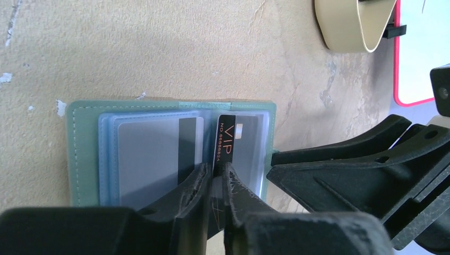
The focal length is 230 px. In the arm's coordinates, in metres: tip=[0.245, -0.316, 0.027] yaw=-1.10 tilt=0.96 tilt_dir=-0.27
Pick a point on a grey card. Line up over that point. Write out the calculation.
Grey card: pixel (154, 154)
Spot straight below the gripper: (198, 161)
Offset right in the picture ≈ -0.037 m
Offset up in the picture ≈ 0.015 m
Picture right, in the arm's axes = (cos(yaw), sin(yaw)) = (cos(-1.10), sin(-1.10)) = (0.454, -0.891)
Picture up, in the arm's axes = (-sin(yaw), cos(yaw)) = (0.891, 0.454)
Move = offset right × picture right + offset up × picture up = -0.037 × (0.454, -0.891) + 0.015 × (0.891, 0.454) = (-0.003, 0.040) m
New position = tip + move = (0.245, -0.316) + (-0.003, 0.040) = (0.242, -0.276) m
Distance to move = √((-0.003)² + 0.040²) = 0.040 m
Lined up already (within 0.02 m)? 0.040 ≥ 0.02, so no
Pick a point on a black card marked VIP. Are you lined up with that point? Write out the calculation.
Black card marked VIP: pixel (227, 139)
Spot straight below the gripper: (198, 161)
Offset right in the picture ≈ 0.013 m
Offset up in the picture ≈ 0.016 m
Picture right, in the arm's axes = (cos(yaw), sin(yaw)) = (cos(-1.10), sin(-1.10)) = (0.454, -0.891)
Picture up, in the arm's axes = (-sin(yaw), cos(yaw)) = (0.891, 0.454)
Move = offset right × picture right + offset up × picture up = 0.013 × (0.454, -0.891) + 0.016 × (0.891, 0.454) = (0.020, -0.004) m
New position = tip + move = (0.245, -0.316) + (0.020, -0.004) = (0.265, -0.320) m
Distance to move = √(0.020² + (-0.004)²) = 0.02040 m
Lined up (within 0.02 m)? 0.02040 ≥ 0.02, so no
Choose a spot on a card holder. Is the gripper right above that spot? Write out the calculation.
Card holder: pixel (82, 154)
Spot straight below the gripper: (198, 161)
Offset right in the picture ≈ -0.071 m
Offset up in the picture ≈ 0.020 m
Picture right, in the arm's axes = (cos(yaw), sin(yaw)) = (cos(-1.10), sin(-1.10)) = (0.454, -0.891)
Picture up, in the arm's axes = (-sin(yaw), cos(yaw)) = (0.891, 0.454)
Move = offset right × picture right + offset up × picture up = -0.071 × (0.454, -0.891) + 0.020 × (0.891, 0.454) = (-0.014, 0.072) m
New position = tip + move = (0.245, -0.316) + (-0.014, 0.072) = (0.231, -0.244) m
Distance to move = √((-0.014)² + 0.072²) = 0.073 m
Lined up (within 0.02 m)? 0.073 ≥ 0.02, so no
